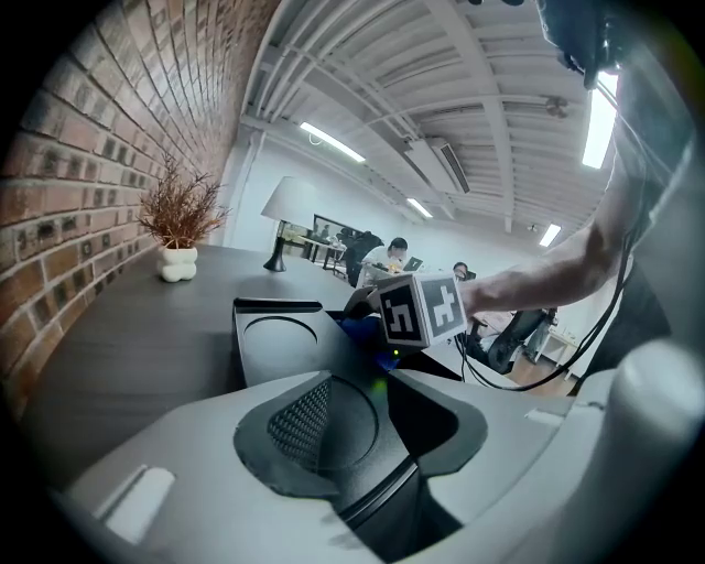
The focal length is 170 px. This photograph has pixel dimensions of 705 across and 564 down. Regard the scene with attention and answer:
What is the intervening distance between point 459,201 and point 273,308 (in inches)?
196.49

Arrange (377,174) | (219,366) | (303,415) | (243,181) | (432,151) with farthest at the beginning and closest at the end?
(377,174)
(243,181)
(432,151)
(219,366)
(303,415)

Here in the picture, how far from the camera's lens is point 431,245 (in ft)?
15.169

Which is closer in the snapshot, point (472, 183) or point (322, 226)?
point (472, 183)

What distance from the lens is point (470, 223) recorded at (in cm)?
399.2

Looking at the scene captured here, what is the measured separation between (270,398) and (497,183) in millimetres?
4031

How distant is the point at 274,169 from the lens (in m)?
2.734

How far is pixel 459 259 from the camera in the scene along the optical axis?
13.675 ft

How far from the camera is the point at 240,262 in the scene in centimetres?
58.2

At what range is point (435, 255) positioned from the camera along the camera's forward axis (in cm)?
455.2

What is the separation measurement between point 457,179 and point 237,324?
352.3 centimetres

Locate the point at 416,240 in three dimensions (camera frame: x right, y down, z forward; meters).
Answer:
(1.857, -1.326, 4.870)

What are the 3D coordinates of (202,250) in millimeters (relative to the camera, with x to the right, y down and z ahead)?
(-656, -141, 552)

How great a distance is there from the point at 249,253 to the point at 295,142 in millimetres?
2935

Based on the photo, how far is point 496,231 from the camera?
3585 mm

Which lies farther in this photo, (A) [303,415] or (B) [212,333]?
(B) [212,333]

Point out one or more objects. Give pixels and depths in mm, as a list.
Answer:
- tray (277, 336): 174 mm

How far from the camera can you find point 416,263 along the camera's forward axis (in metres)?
1.918
